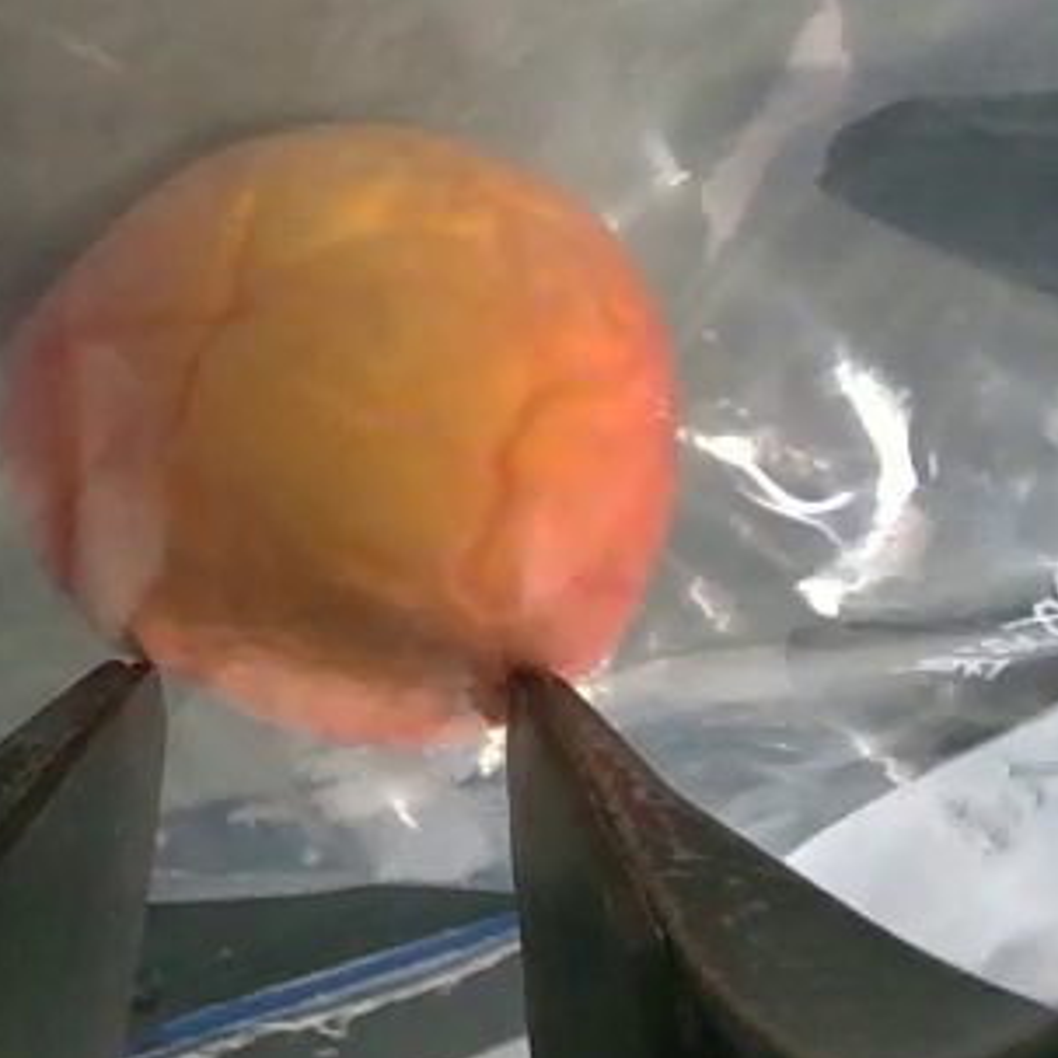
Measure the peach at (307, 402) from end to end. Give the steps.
Real size ~ 6.3 cm
Opposite edges: (63, 280), (647, 572)
Apparent size = sqrt((647 - 63)**2 + (572 - 280)**2) = 653 px
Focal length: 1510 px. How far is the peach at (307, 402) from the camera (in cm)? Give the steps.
Depth = focal length * real size / apparent size = 1510 * 6.3 / 653 = 14.6 cm
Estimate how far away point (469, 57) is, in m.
0.177
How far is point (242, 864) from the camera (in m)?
0.262
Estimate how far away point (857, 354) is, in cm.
23.9
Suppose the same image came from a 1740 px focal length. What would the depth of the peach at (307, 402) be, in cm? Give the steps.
Depth = focal length * real size / apparent size = 1740 * 6.3 / 653 = 16.8 cm
